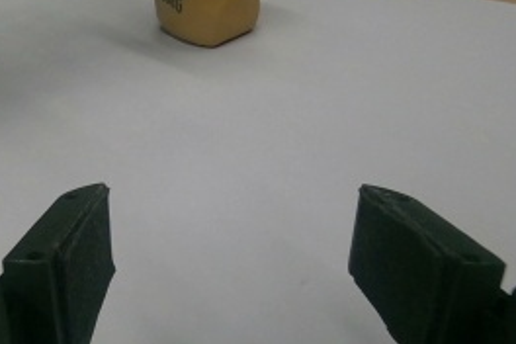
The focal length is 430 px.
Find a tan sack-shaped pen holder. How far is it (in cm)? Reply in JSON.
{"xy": [206, 0], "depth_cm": 29.2}
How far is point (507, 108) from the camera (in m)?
0.234
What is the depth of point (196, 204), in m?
0.201
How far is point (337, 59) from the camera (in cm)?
29.0
